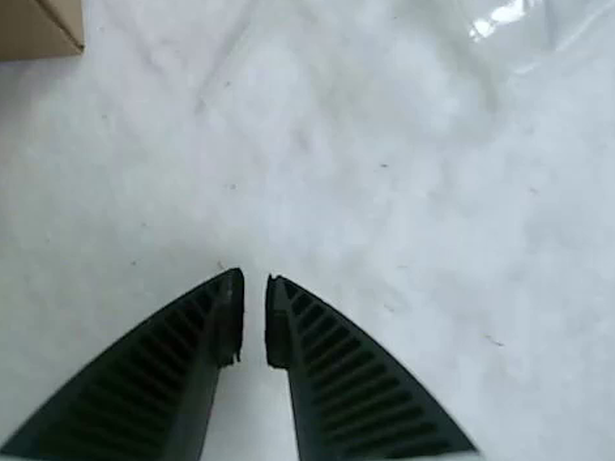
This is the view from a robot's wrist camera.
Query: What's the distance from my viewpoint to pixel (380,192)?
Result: 17.3 cm.
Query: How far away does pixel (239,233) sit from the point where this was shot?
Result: 16.6 cm.
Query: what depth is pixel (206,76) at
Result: 16.8 cm.
